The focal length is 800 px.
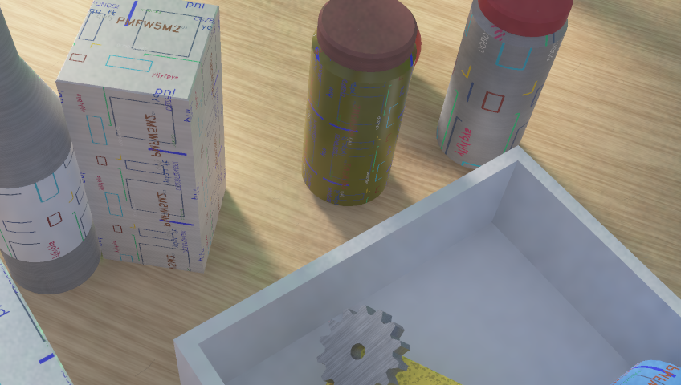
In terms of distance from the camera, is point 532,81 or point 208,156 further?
point 532,81

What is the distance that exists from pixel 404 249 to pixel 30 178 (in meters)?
0.23

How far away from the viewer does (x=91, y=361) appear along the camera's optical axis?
497mm

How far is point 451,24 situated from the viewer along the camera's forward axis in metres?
0.72

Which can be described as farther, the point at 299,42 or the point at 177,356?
the point at 299,42

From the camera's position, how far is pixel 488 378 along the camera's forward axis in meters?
0.51

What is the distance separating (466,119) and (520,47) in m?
0.08

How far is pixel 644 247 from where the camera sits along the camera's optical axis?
1.930 feet

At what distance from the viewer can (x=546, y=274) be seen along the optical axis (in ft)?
1.83

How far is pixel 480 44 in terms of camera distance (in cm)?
52.5

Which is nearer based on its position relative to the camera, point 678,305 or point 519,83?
point 678,305

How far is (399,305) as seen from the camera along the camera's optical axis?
537 millimetres

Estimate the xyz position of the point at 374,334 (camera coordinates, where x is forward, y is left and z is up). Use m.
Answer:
(0.441, -0.019, -0.079)

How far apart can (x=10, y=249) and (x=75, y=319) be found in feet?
0.21

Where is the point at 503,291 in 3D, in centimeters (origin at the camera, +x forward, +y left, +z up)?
(55.1, -11.3, -6.8)

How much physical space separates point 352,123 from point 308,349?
147 mm

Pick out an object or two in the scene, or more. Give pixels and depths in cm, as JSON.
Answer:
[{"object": "jar", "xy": [356, 97], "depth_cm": 48.8}, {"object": "gear", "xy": [357, 338], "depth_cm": 44.5}, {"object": "box", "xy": [148, 127], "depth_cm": 42.6}]

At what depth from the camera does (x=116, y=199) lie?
483 millimetres
